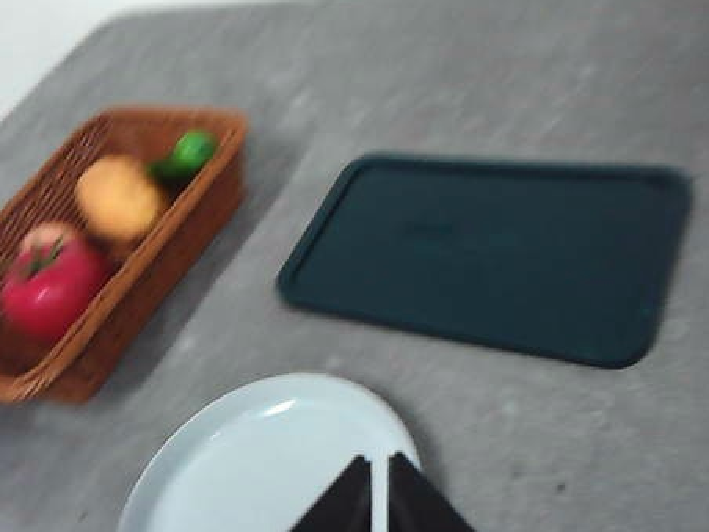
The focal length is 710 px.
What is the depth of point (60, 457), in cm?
49.6
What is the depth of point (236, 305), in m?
0.54
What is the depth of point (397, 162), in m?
0.57
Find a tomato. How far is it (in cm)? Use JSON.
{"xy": [52, 281], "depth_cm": 50.8}
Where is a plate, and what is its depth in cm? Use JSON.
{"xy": [240, 473], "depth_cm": 43.7}
